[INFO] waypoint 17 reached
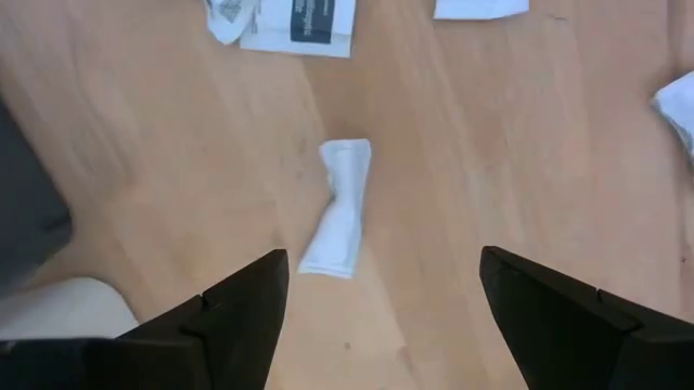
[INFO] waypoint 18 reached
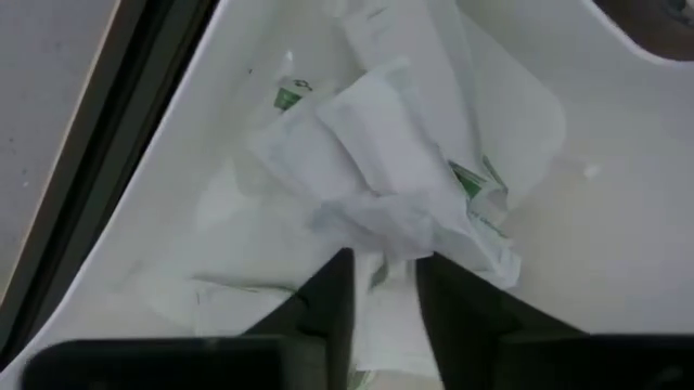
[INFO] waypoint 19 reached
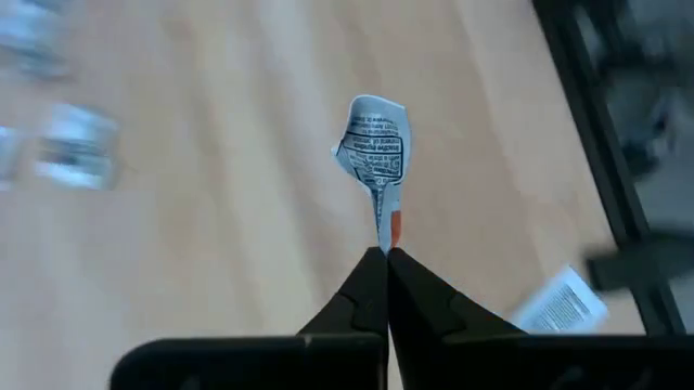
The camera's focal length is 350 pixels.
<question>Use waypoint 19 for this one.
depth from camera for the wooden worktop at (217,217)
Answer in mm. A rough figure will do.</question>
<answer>230</answer>
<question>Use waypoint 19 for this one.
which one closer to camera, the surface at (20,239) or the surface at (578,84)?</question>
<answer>surface at (578,84)</answer>
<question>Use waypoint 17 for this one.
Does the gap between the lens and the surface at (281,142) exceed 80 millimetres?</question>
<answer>yes</answer>
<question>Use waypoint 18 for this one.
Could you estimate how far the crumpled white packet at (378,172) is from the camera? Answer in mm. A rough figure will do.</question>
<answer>113</answer>
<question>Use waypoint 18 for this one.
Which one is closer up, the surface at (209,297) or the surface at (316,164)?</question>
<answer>surface at (316,164)</answer>
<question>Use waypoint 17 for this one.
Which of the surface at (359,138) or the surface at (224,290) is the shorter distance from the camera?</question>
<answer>surface at (224,290)</answer>
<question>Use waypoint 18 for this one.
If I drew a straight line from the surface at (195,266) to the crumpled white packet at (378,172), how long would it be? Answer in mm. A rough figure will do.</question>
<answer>93</answer>
